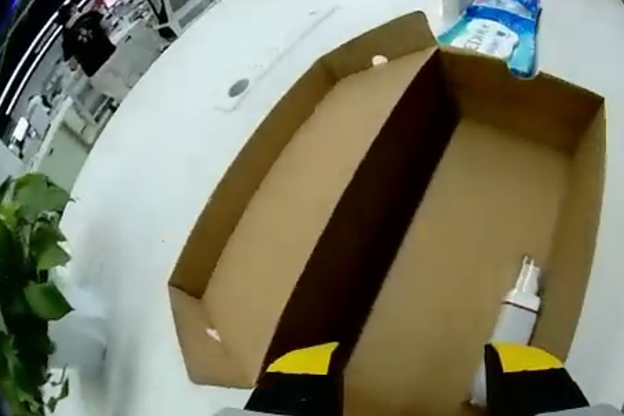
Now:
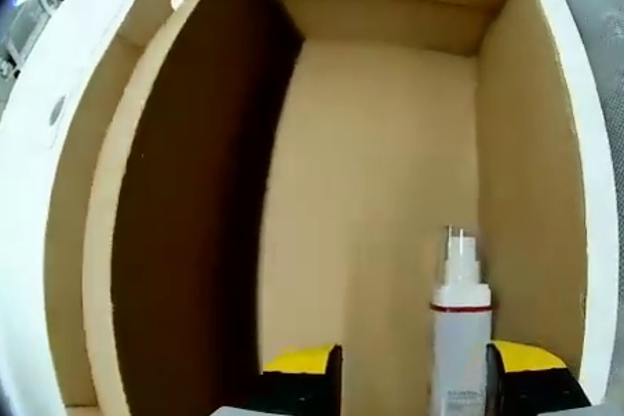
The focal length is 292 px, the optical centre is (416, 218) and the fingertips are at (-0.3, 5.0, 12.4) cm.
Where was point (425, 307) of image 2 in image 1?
[498, 302]
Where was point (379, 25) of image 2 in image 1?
[511, 121]
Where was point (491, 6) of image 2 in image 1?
[581, 123]
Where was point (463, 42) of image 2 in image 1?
[563, 144]
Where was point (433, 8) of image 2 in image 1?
[545, 117]
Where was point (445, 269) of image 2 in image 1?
[518, 281]
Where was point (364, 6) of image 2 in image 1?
[503, 106]
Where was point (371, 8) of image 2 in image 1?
[507, 109]
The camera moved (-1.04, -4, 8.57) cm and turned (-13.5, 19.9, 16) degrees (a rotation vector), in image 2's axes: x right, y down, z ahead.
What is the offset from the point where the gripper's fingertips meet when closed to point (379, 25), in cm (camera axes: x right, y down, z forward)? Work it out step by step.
Same point in image 1: (511, 121)
Lens distortion: too large to triangulate
Depth by eye: about 15.8 cm
Right of the camera: about -2.4 cm
Down from the camera: about -12.5 cm
From the fingertips = (right, down, depth) - fingertips = (-2.4, -12.5, 15.8) - (-0.3, 5.0, 12.4) = (-2.1, -17.5, 3.4) cm
Is that point where the fingertips would close? no
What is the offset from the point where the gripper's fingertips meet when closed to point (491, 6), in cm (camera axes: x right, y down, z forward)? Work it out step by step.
Same point in image 1: (581, 123)
Lens distortion: too large to triangulate
Depth by eye: about 13.7 cm
Right of the camera: about 4.5 cm
Down from the camera: about -12.7 cm
From the fingertips = (right, down, depth) - fingertips = (4.5, -12.7, 13.7) - (-0.3, 5.0, 12.4) = (4.8, -17.7, 1.3) cm
Is that point where the fingertips would close? no
